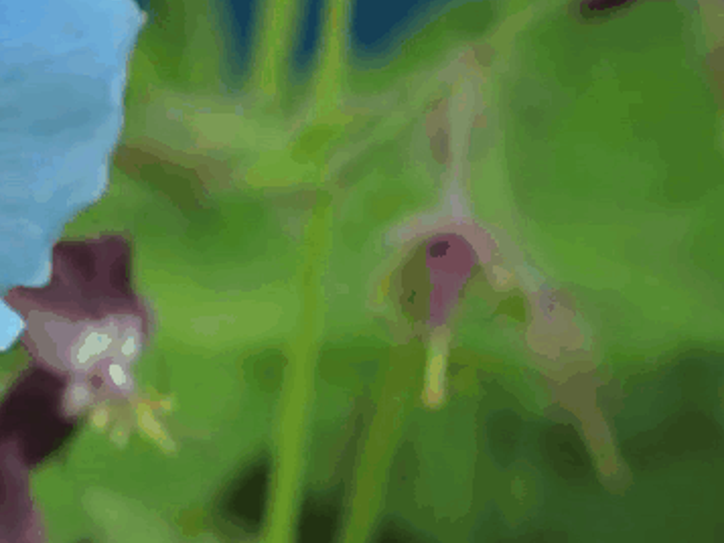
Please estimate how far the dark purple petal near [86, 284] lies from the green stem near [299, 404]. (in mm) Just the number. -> 26
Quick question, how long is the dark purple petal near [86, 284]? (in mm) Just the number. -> 12
